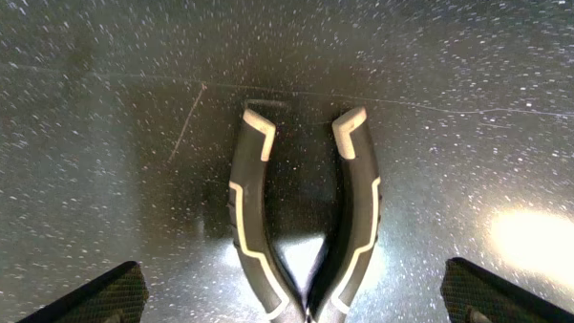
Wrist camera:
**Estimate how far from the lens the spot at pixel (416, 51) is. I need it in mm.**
about 123 mm

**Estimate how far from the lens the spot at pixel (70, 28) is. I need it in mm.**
about 110 mm

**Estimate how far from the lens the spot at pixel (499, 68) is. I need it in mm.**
about 127 mm

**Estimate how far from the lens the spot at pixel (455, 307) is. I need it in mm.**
about 89 mm

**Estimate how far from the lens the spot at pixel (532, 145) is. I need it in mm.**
about 134 mm

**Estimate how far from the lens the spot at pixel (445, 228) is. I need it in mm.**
about 137 mm

